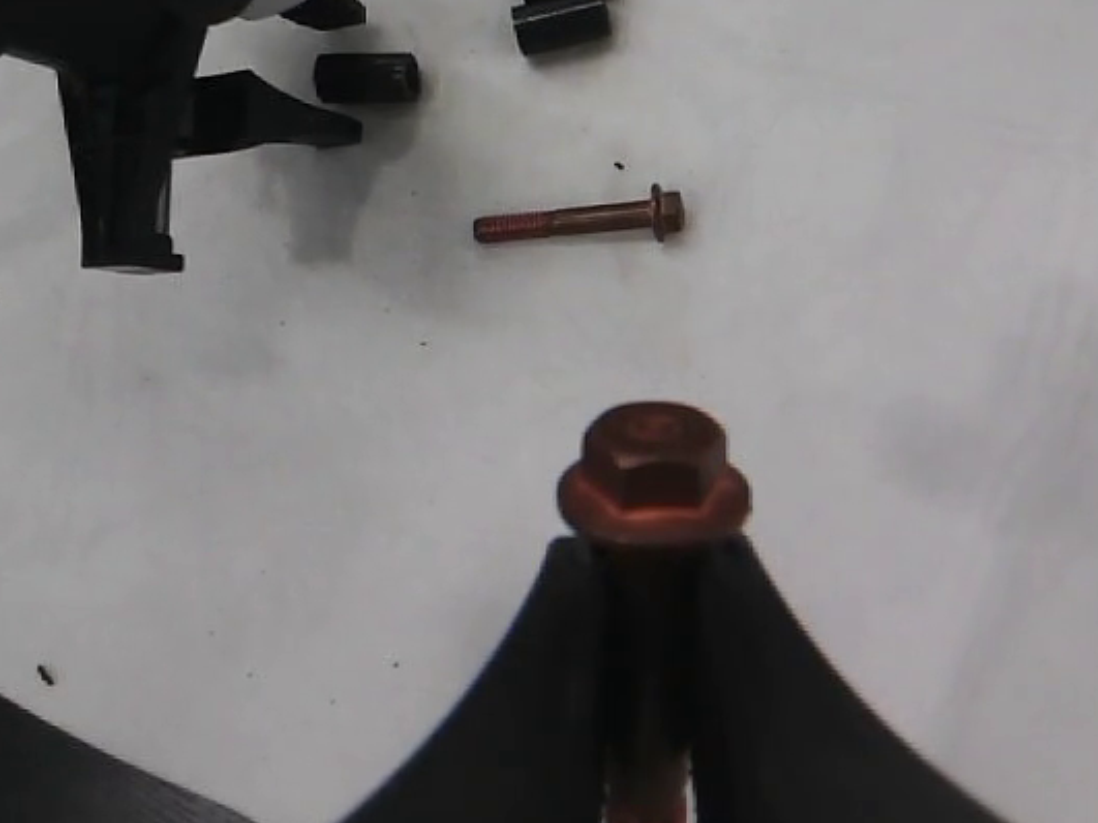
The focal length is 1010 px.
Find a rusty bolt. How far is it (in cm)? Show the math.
Position in the image: (656, 482)
Opposite edges: (654, 404), (654, 544)
Size in pixels = 544 − 404 = 140 px
Actual size ≈ 1.4 cm
Distance = focal length × actual size ÷ size in pixels = 1010 × 1.4 ÷ 140 = 10.1 cm
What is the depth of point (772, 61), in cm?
37.8
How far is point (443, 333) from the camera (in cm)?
36.2
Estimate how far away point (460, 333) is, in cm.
36.2
